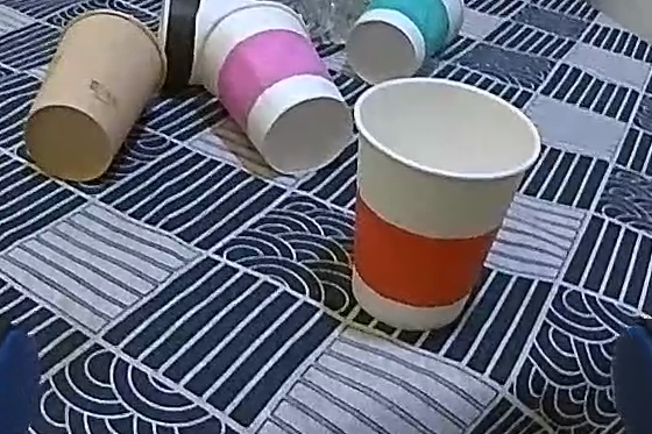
(1) How wide does the red-banded cup located at (x=446, y=151) measure? Reply in plain English.
Solution: The red-banded cup located at (x=446, y=151) measures 6.0 centimetres across.
(2) The red-banded cup located at (x=446, y=151): how long? Reply in plain English.
Solution: The span of the red-banded cup located at (x=446, y=151) along its longest direction is 10.6 centimetres.
(3) Where along the depth axis is the red-banded cup located at (x=446, y=151), counting from the camera? Reply in plain English.
Solution: The red-banded cup located at (x=446, y=151) is at a depth of 27.6 centimetres.
(4) What's the depth to the blue-and-white patterned cloth? Reply in plain English.
Solution: The camera sees the blue-and-white patterned cloth at a depth of 25.3 centimetres.
